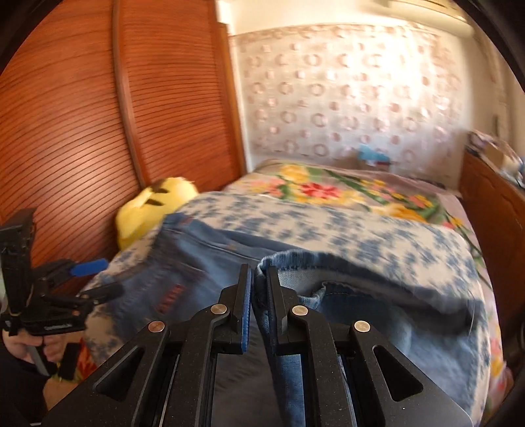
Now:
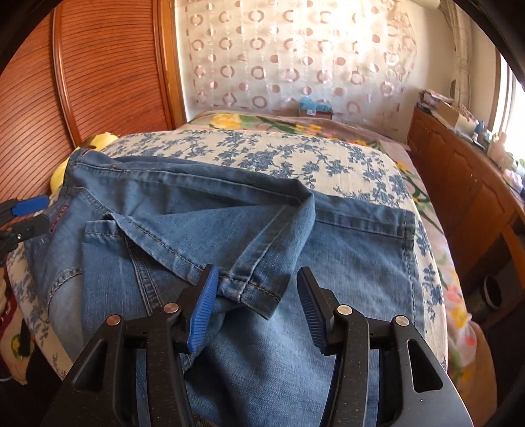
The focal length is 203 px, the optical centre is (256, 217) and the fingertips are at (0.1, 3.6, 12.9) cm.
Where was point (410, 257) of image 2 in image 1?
[475, 336]
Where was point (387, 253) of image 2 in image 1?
[462, 336]
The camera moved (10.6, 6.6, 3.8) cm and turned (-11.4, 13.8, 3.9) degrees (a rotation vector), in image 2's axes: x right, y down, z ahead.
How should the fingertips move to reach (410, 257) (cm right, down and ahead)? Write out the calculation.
Same point in image 1: (475, 336)
Lens distortion: too large to triangulate
Depth by eye: about 15.5 cm
Right of the camera: about 15.2 cm
Down from the camera: about 3.9 cm
From the fingertips = (right, down, depth) - fingertips = (15.2, 3.9, 15.5) - (0.1, 3.6, 12.9) = (15.1, 0.3, 2.6) cm
Between the fingers? no
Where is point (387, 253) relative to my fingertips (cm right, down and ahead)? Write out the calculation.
Same point in image 1: (462, 336)
Lens distortion: too large to triangulate
Depth by eye: about 15.7 cm
Right of the camera: about 12.0 cm
Down from the camera: about 3.3 cm
From the fingertips = (right, down, depth) - fingertips = (12.0, 3.3, 15.7) - (0.1, 3.6, 12.9) = (11.9, -0.3, 2.8) cm
Between the fingers? no
